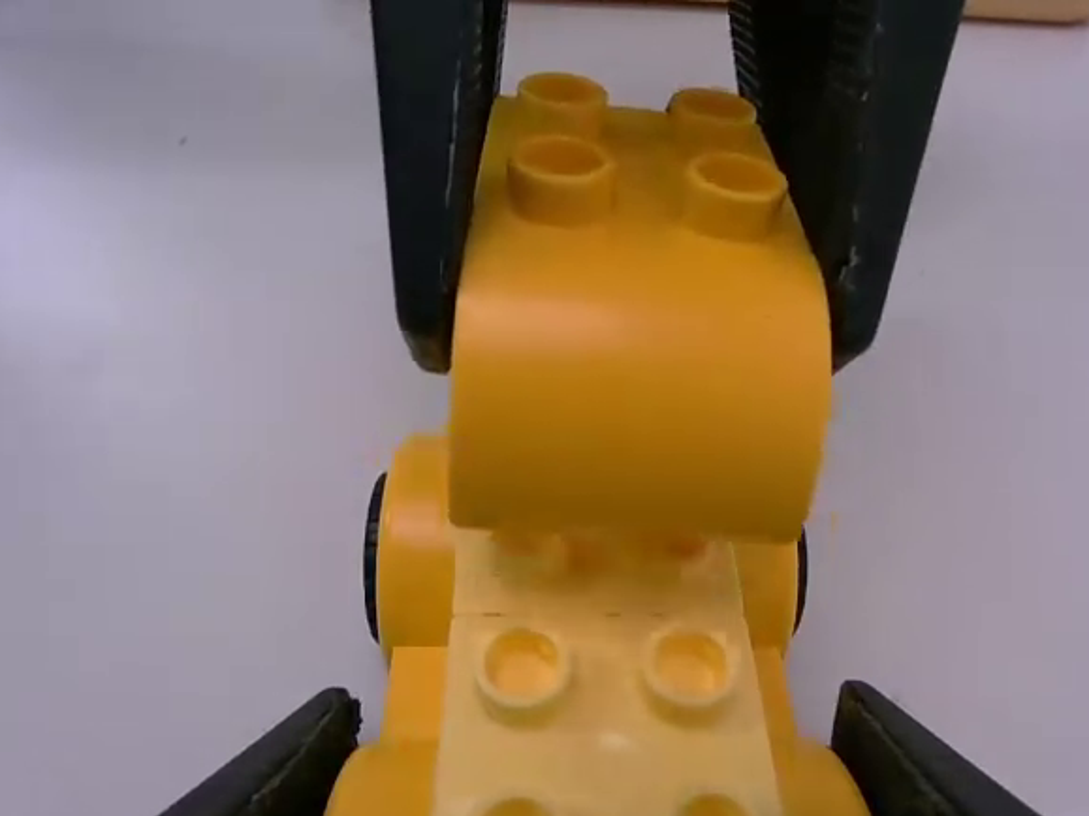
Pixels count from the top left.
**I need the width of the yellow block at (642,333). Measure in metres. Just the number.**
0.031

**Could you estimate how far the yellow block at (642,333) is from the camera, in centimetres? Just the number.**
6.1

